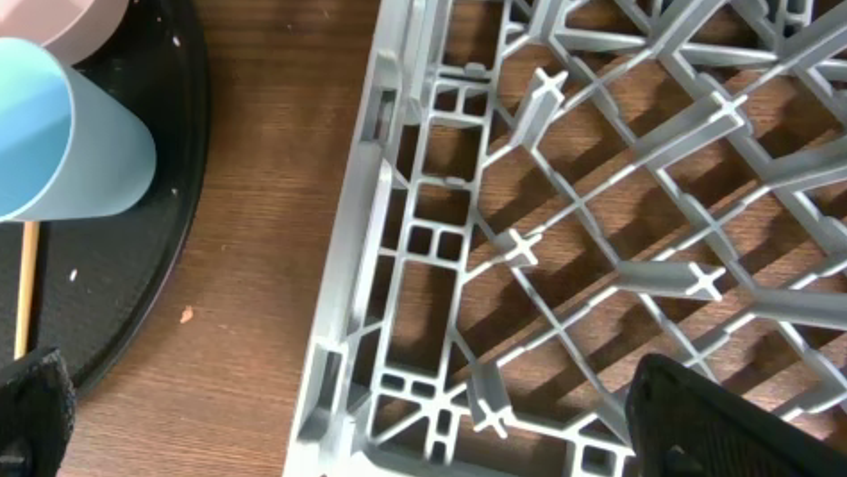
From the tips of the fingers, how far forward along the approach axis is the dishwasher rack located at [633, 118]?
182 millimetres

